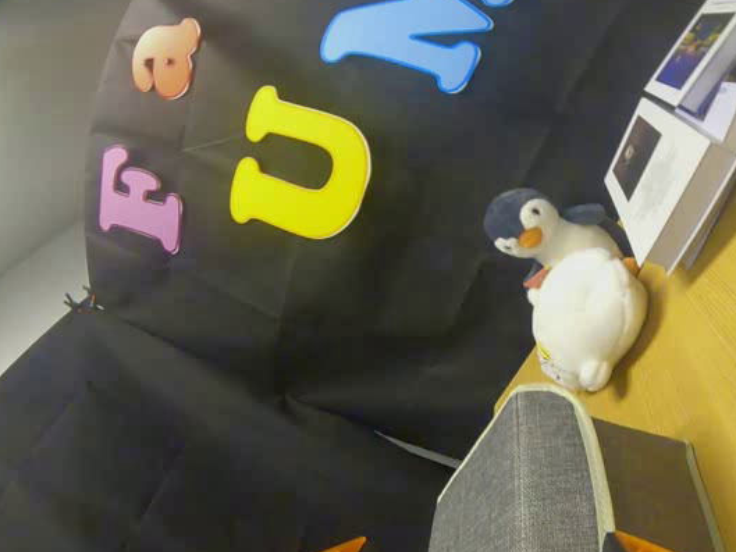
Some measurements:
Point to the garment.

No garment in view, so I can't say.

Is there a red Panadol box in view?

no

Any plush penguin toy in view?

yes

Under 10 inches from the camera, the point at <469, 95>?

no

